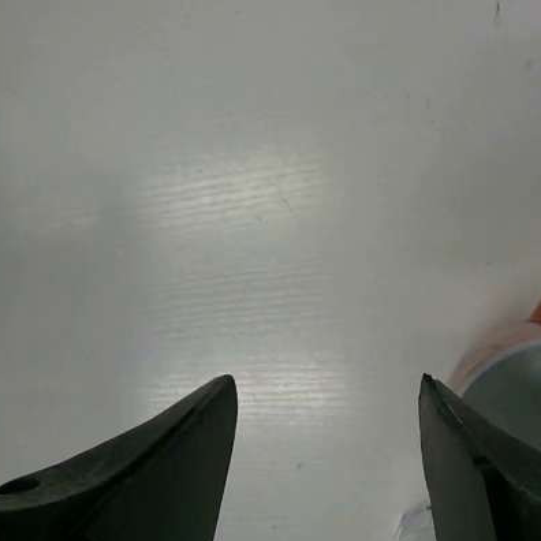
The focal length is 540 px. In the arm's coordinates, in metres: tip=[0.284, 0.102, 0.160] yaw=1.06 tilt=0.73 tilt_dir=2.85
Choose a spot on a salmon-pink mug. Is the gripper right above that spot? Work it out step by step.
Salmon-pink mug: pixel (538, 376)
Spot straight below the gripper: (389, 312)
Error right in the image ≈ 0.080 m
Error up in the image ≈ -0.030 m
Image right, in the arm's axes = (cos(yaw), sin(yaw)) = (cos(1.06), sin(1.06)) = (0.489, 0.872)
Image up, in the arm's axes = (-sin(yaw), cos(yaw)) = (-0.872, 0.489)
Move = error right × image right + error up × image up = 0.080 × (0.489, 0.872) + (-0.030) × (-0.872, 0.489) = (0.065, 0.055) m
New position = tip + move = (0.284, 0.102) + (0.065, 0.055) = (0.349, 0.157) m
Length of the move = √(0.065² + 0.055²) = 0.085 m
Lined up (within 0.02 m)? 0.085 ≥ 0.02, so no
